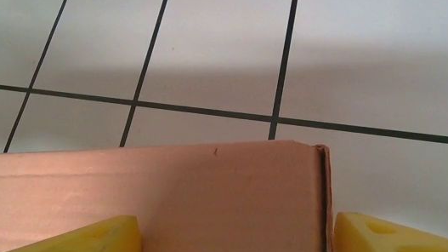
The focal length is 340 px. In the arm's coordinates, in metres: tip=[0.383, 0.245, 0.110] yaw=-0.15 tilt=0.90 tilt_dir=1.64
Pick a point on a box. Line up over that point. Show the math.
Box: at (235, 220)
Going straight down, the gripper lands at: (235, 233)
Offset right in the picture ~ 0.002 m
Offset up in the picture ~ 0.002 m
Picture right, in the arm's axes = (cos(yaw), sin(yaw)) = (cos(-0.15), sin(-0.15)) = (0.989, -0.149)
Picture up, in the arm's axes = (-sin(yaw), cos(yaw)) = (0.149, 0.989)
Move = offset right * picture right + offset up * picture up = 0.002 * (0.989, -0.149) + 0.002 * (0.149, 0.989) = (0.002, 0.002) m
Goal = tip + move = (0.383, 0.245) + (0.002, 0.002) = (0.385, 0.247) m
Length of the move = sqrt(0.002**2 + 0.002**2) = 0.003 m
Lined up before the move (within 0.02 m)? 0.003 < 0.02, so yes
